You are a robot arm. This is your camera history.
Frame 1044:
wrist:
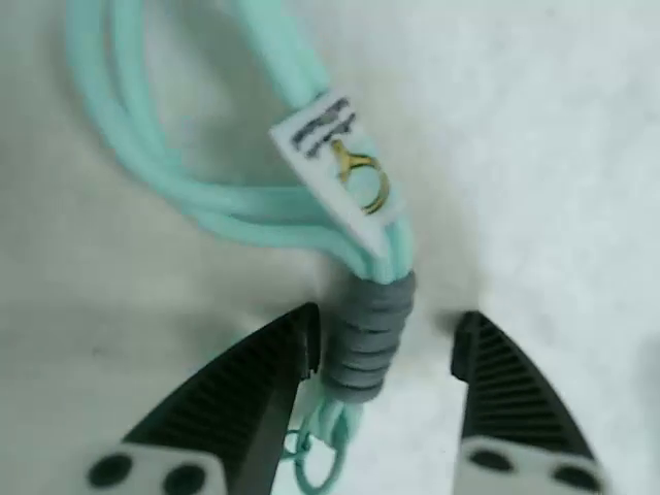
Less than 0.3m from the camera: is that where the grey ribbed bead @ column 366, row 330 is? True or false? true
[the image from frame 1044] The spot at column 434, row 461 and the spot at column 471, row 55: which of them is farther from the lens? the spot at column 434, row 461
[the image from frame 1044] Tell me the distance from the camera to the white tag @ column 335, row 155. approx. 0.100m
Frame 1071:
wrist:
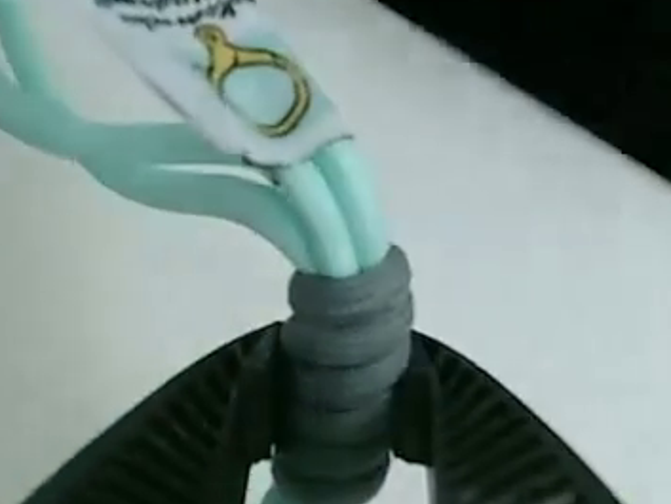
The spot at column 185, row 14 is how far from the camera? approx. 0.113m
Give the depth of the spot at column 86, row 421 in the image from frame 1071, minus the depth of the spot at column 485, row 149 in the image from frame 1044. 0.232m
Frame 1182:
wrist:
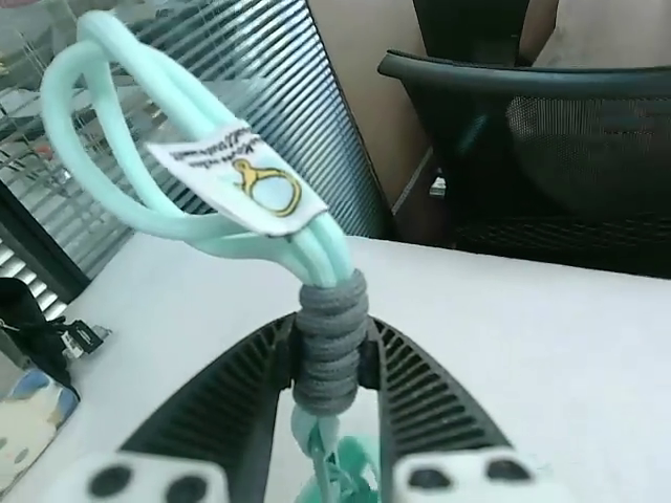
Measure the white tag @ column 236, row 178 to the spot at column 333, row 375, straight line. approx. 0.058m
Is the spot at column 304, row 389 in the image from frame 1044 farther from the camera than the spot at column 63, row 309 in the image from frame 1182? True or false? false
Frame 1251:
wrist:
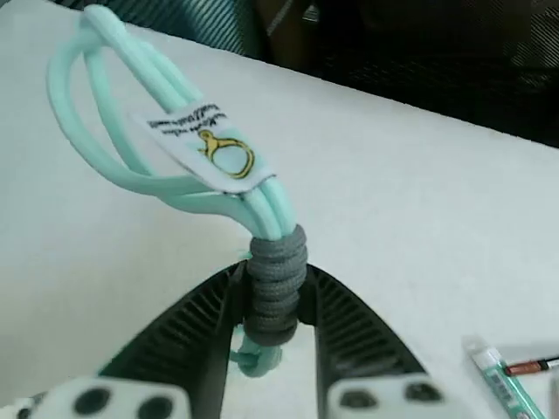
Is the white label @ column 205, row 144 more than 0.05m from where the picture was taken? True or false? true
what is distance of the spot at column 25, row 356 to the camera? approx. 0.352m
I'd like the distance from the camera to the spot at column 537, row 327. approx. 0.347m
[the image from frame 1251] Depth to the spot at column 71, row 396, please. approx. 0.073m
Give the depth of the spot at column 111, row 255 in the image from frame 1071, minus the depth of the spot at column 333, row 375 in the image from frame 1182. 0.245m
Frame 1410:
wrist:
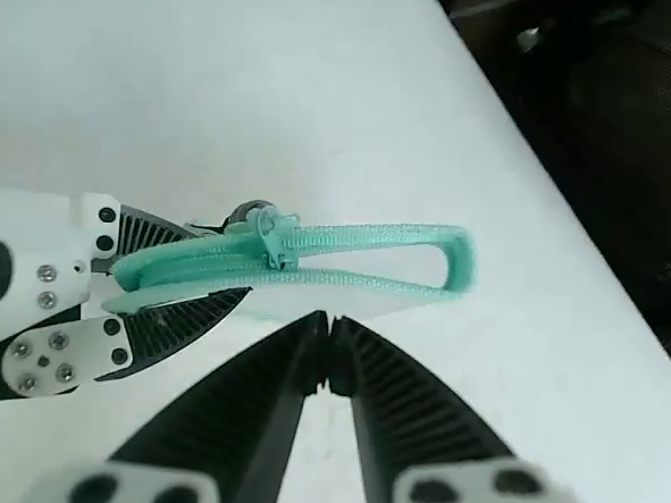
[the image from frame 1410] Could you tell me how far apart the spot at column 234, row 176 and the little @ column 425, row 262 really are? approx. 0.162m
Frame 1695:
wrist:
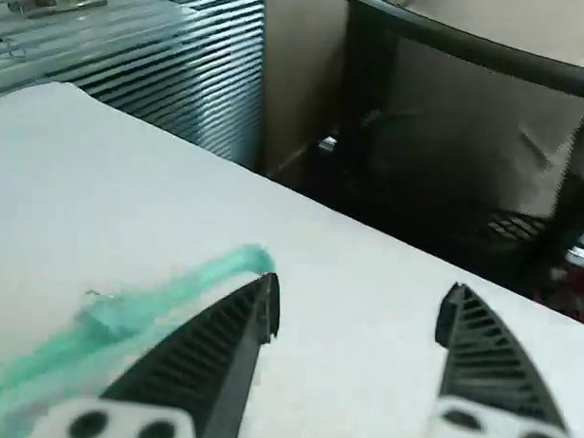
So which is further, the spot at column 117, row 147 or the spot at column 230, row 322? the spot at column 117, row 147
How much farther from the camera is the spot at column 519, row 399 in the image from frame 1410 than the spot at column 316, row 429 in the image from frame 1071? 0.278m
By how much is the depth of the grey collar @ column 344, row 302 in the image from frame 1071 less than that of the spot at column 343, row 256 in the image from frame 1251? 0.256m
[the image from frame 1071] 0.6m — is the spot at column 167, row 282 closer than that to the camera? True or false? true
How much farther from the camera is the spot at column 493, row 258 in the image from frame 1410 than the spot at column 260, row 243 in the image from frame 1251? 0.298m
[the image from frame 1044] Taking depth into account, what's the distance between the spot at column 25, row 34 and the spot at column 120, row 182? approx. 0.038m
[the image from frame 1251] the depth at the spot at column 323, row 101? approx. 0.441m
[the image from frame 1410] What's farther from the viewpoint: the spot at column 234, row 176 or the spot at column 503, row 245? the spot at column 503, row 245
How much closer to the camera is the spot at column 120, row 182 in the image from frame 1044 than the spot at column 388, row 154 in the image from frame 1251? 0.293m
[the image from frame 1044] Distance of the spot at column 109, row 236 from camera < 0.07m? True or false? false
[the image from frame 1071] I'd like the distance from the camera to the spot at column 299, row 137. approx. 0.113m
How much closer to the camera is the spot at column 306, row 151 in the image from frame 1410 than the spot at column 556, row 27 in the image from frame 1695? 0.145m
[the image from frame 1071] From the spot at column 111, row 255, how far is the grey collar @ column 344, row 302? approx. 0.269m
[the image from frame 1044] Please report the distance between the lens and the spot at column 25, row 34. approx. 0.105m
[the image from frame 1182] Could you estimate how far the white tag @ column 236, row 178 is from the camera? approx. 0.106m
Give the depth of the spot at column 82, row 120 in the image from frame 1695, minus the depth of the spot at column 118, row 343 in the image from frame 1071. 0.226m
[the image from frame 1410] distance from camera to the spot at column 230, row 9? approx. 0.389m
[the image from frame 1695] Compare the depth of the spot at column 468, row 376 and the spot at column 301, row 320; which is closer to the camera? the spot at column 468, row 376
